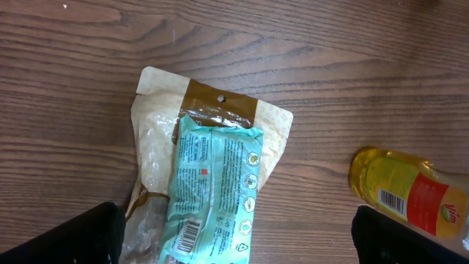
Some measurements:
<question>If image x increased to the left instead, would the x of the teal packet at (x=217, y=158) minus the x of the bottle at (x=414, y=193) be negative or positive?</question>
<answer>Positive</answer>
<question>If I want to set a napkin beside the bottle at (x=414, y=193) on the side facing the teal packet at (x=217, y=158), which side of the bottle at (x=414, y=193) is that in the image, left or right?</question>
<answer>Left</answer>
